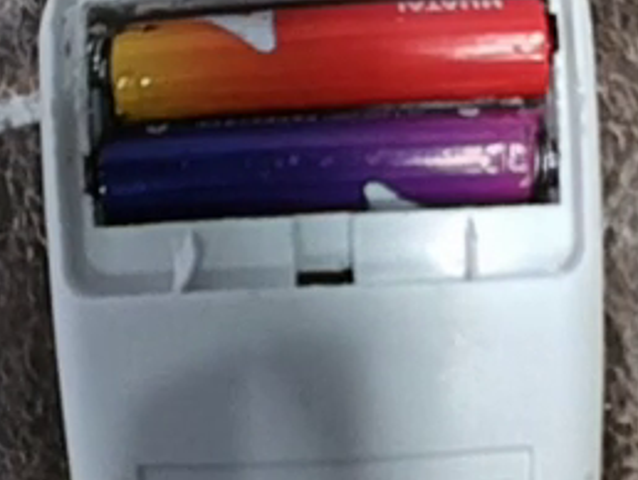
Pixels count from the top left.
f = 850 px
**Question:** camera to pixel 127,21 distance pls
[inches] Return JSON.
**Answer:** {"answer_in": 3.2}

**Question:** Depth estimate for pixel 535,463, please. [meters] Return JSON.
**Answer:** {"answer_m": 0.077}

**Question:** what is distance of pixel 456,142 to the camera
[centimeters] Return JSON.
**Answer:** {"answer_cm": 7.8}

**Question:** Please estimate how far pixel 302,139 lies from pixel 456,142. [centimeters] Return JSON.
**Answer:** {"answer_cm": 1.4}

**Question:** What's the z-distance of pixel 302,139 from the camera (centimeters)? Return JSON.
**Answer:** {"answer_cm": 7.9}

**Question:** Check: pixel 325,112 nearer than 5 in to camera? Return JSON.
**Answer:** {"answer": true}

